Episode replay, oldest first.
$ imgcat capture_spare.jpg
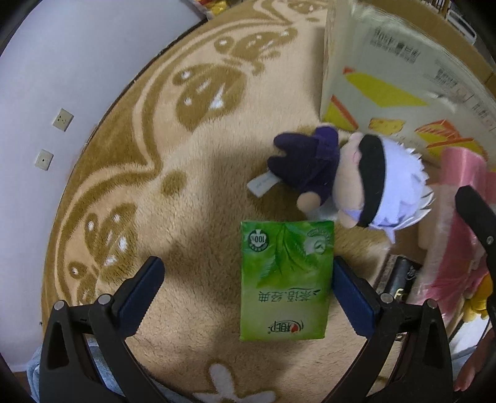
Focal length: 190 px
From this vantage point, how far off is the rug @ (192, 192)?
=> It's roughly 5.7 in from the lens.
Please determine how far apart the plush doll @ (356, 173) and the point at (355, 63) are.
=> My estimate is 2.4 in.
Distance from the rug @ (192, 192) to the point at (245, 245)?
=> My estimate is 2.6 in.
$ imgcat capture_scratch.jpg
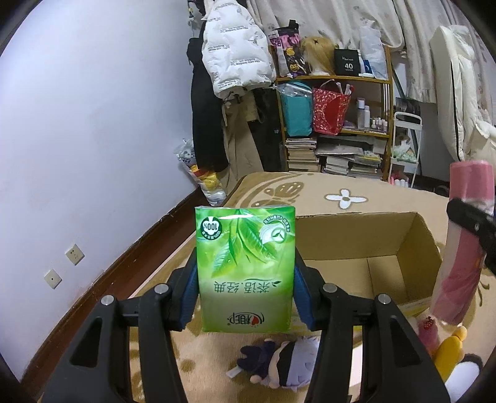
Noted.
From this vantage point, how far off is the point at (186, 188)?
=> The depth is 51.2 in.
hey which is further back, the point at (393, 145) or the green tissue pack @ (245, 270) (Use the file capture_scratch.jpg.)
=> That's the point at (393, 145).
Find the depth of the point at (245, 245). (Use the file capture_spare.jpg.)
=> Depth: 4.0 in.
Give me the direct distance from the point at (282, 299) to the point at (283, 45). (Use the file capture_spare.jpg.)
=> approx 9.9 in
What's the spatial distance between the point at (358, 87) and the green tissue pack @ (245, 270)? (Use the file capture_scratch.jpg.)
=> Just about 52.2 in.
